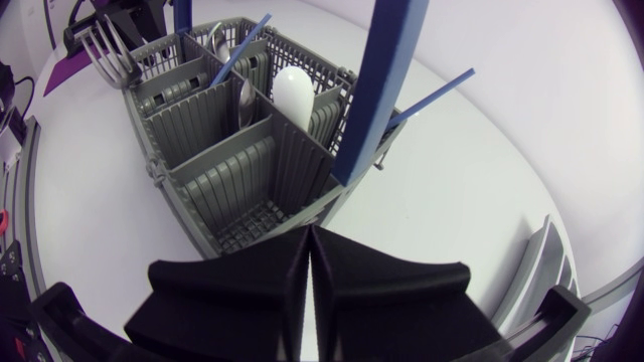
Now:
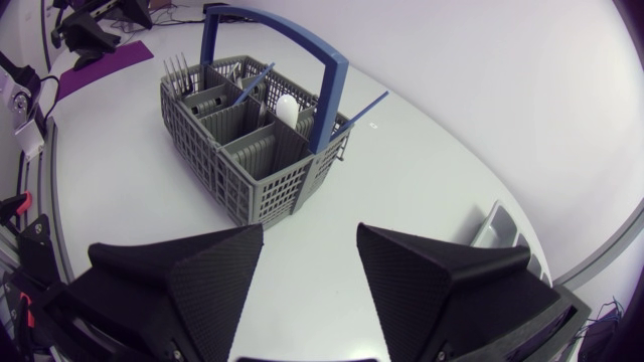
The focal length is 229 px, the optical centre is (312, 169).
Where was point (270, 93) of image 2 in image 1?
[274, 66]
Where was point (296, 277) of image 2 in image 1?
[307, 337]
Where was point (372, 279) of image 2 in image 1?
on the gripper
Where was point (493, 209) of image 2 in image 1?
[545, 226]
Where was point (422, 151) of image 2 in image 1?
[468, 146]
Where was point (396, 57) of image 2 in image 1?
[433, 31]
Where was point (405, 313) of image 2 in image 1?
on the gripper
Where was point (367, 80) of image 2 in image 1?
hidden
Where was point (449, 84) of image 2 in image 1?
[494, 67]
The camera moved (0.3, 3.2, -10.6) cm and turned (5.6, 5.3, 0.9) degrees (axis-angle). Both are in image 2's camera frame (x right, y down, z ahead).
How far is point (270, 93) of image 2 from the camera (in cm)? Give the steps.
Match in image 1: (274, 66)
Lens distortion: too large to triangulate
Depth ≈ 32.9 cm
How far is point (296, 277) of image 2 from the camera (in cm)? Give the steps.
Match in image 1: (307, 337)
Lens distortion: too large to triangulate
Depth ≈ 24.5 cm
